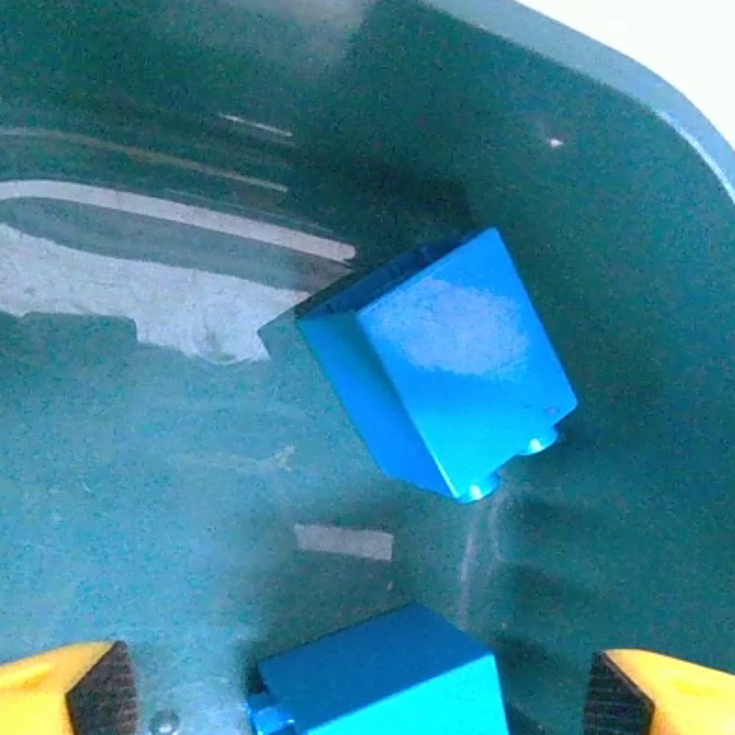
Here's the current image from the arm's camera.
gap fingertips the blue lego near x=377, y=717: 40 mm
